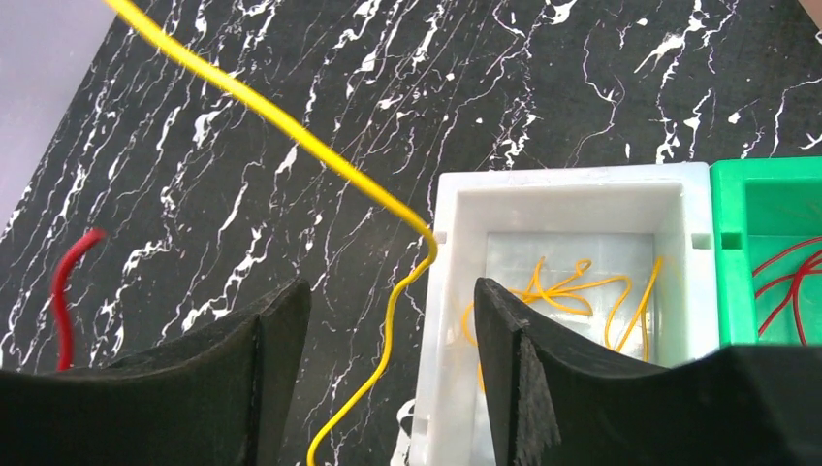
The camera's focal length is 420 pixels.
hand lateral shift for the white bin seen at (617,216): 117 mm to the right
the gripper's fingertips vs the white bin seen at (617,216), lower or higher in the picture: lower
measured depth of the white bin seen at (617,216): 220 mm
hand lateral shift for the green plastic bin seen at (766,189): 153 mm to the right
